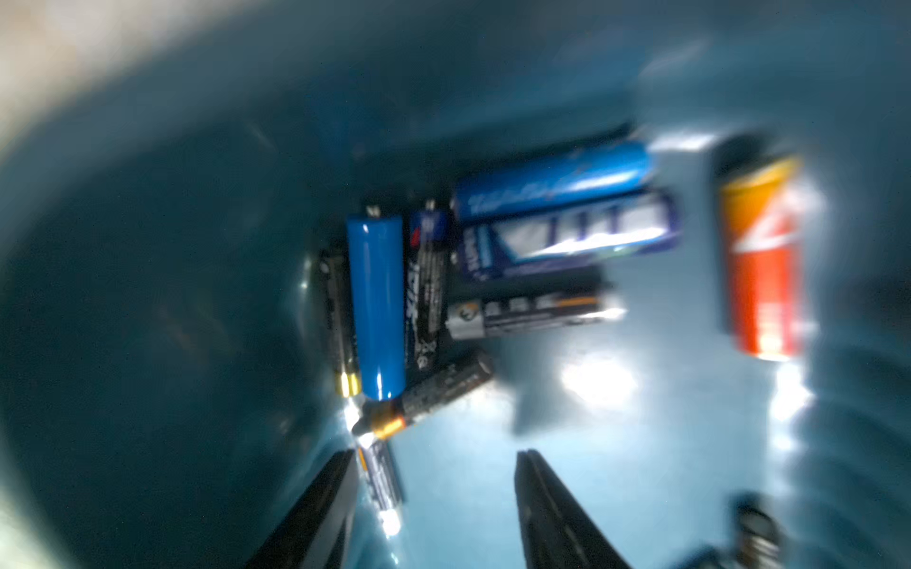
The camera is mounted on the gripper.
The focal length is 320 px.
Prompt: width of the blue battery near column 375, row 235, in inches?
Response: 0.5 inches

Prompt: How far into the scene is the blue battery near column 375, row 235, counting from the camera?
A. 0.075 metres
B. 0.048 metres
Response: A.

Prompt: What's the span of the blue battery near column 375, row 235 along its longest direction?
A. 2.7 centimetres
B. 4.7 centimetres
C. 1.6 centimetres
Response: B.

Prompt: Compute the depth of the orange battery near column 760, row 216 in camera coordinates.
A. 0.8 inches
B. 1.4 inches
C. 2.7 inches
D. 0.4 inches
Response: C.

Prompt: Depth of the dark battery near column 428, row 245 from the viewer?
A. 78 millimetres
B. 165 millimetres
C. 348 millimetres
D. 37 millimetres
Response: A.

